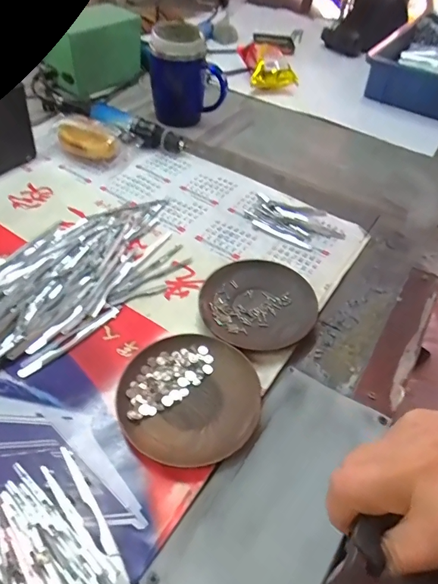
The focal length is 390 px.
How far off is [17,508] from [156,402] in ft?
0.38

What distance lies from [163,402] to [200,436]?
0.04 metres

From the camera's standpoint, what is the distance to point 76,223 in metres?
0.47

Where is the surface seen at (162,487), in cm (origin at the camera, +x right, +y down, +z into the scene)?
(-4.2, 14.4, 28.7)

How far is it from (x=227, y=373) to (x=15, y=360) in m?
0.19

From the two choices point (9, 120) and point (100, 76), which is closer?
point (9, 120)

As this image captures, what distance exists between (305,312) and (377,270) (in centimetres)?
13.2

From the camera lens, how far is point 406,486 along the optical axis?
193 mm

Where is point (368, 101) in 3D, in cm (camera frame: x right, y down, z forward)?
(32.8, -41.7, 85.5)

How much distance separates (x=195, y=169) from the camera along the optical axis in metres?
0.58

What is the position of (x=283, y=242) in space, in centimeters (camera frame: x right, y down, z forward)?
(7.9, -6.0, 47.8)

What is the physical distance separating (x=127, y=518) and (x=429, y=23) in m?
1.28

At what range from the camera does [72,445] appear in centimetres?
30.3

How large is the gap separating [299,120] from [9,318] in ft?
1.95

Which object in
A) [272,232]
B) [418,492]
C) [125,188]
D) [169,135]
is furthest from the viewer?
[169,135]

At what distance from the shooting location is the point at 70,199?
0.52 meters

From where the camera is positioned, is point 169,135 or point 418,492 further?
point 169,135

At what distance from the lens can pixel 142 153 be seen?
0.59 m

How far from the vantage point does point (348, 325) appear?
0.40 meters

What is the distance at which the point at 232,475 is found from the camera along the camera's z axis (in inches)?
11.45

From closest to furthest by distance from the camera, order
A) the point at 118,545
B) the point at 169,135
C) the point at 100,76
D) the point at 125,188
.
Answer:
the point at 118,545 → the point at 125,188 → the point at 169,135 → the point at 100,76

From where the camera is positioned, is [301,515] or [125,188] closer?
[301,515]

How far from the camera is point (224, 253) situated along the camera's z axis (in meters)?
0.46
